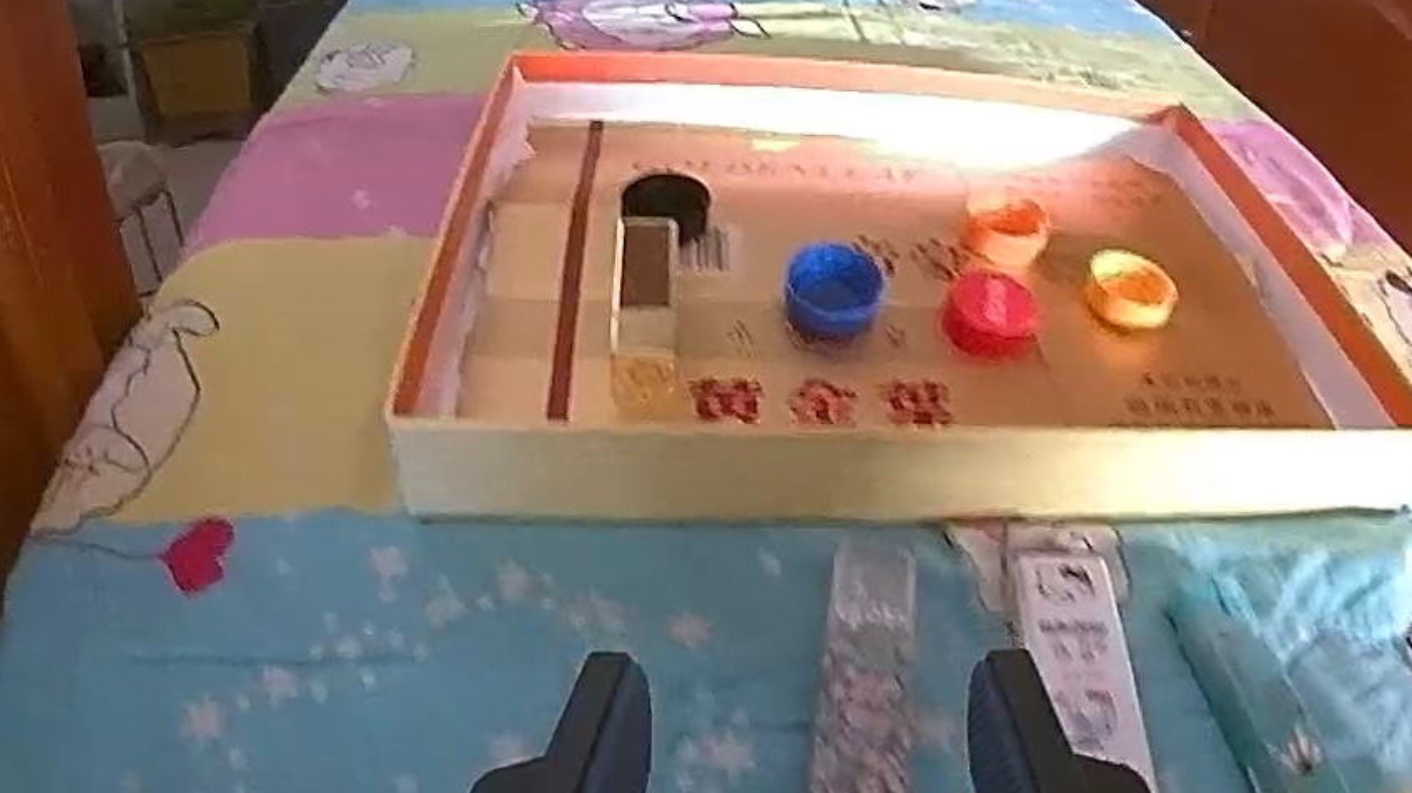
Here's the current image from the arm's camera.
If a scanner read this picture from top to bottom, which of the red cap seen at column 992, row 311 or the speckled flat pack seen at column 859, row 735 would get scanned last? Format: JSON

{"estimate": "the speckled flat pack"}

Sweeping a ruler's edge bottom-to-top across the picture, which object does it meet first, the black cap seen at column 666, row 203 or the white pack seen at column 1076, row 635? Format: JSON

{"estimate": "the white pack"}

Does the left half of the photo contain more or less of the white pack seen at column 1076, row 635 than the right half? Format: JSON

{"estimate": "less"}

